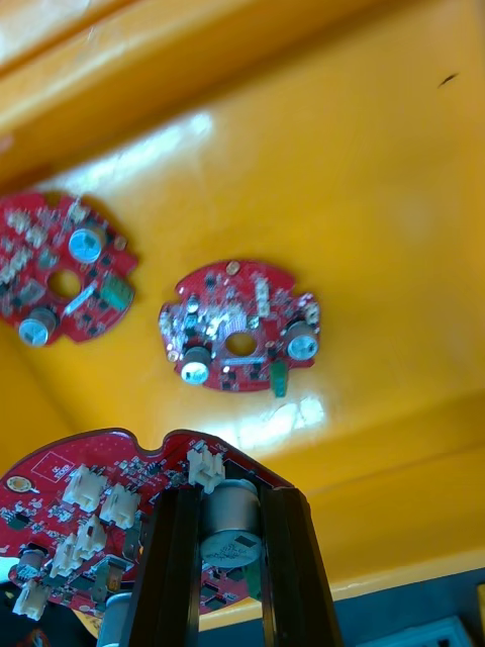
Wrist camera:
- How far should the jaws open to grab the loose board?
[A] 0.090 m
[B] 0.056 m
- [A] 0.090 m
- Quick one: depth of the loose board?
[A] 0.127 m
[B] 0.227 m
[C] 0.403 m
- [B] 0.227 m
